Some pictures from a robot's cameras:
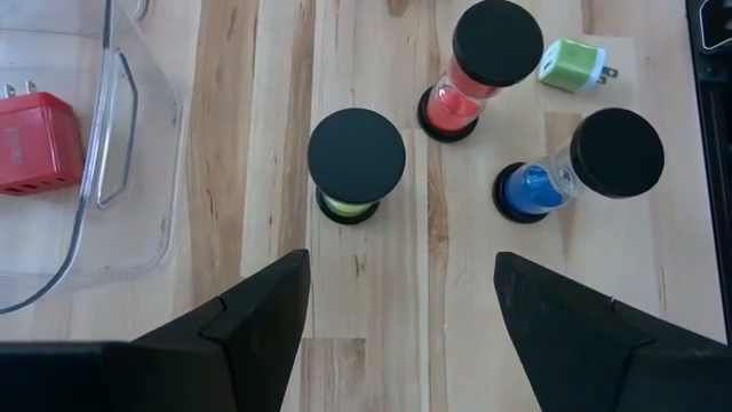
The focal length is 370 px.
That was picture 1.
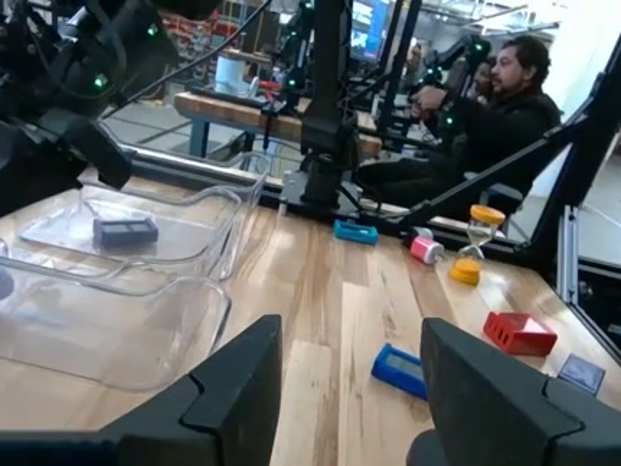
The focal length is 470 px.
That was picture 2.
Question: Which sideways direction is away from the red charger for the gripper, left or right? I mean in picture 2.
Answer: left

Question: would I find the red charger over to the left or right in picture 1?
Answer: left

